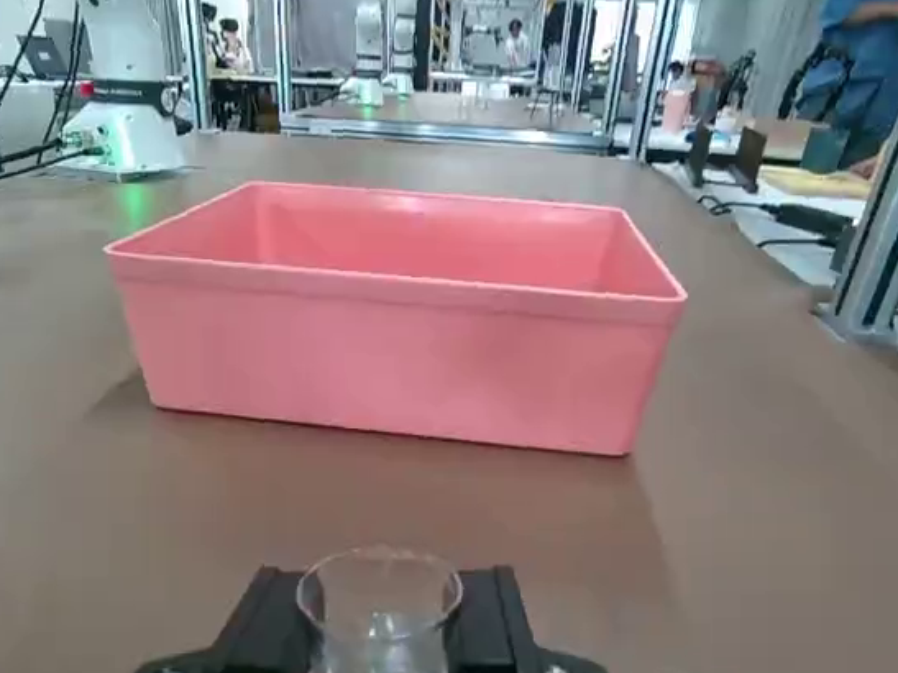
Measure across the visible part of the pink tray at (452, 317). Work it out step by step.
True span ≈ 30.1 cm
Edge pixels: (118, 283), (669, 337)
Apparent span = sqrt((669 - 118)^2 + (337 - 283)^2) = 554 px
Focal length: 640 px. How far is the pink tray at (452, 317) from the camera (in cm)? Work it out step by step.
Depth = focal length * true span / apparent span = 640 * 30.1 / 554 = 34.8 cm
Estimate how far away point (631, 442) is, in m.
0.372
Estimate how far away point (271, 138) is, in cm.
165.1
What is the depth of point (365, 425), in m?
0.385
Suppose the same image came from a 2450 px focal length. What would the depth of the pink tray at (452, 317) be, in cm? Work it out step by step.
Depth = focal length * true span / apparent span = 2450 * 30.1 / 554 = 133.1 cm
